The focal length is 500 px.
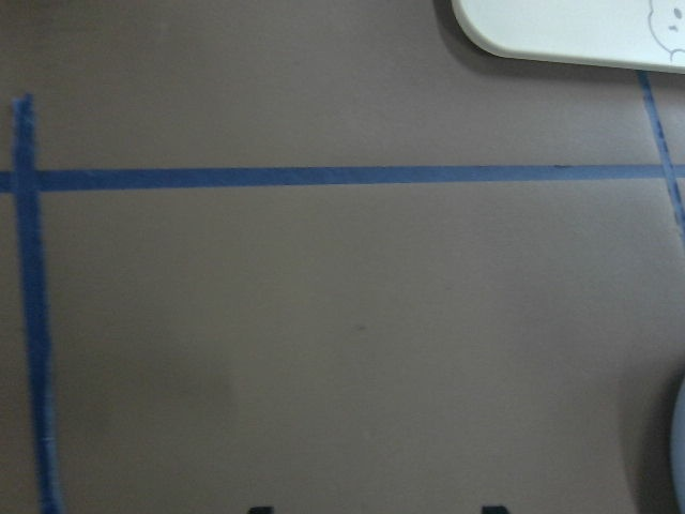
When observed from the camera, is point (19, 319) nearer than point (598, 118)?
Yes

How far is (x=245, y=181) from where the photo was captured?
25.2 centimetres

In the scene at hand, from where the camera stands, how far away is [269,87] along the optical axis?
0.267 m

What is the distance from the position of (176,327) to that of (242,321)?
0.030 m

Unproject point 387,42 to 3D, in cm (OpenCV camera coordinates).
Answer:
(2.7, -13.0, 29.8)

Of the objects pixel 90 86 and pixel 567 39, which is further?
pixel 567 39

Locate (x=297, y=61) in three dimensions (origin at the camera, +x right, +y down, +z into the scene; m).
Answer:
(-0.025, -0.110, 0.276)

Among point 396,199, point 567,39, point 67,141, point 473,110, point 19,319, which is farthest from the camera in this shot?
point 567,39

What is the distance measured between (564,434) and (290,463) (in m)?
0.161

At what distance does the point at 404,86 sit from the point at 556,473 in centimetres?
23.9

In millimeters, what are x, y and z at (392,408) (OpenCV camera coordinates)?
(25, 76, 255)

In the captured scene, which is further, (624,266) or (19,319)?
(624,266)

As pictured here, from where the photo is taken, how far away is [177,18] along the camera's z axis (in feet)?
0.844

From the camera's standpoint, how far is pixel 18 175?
0.219 meters

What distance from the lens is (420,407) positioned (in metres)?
0.260

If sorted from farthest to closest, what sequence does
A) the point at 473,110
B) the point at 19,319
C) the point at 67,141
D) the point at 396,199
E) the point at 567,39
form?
the point at 567,39, the point at 473,110, the point at 396,199, the point at 67,141, the point at 19,319

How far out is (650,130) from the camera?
360 millimetres

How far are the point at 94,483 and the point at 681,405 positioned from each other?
0.318m

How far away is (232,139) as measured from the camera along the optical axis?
0.836 ft

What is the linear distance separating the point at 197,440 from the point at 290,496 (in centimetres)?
5.1

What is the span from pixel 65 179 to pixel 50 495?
0.134m

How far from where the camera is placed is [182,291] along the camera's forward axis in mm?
232

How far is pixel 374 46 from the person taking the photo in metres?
0.294
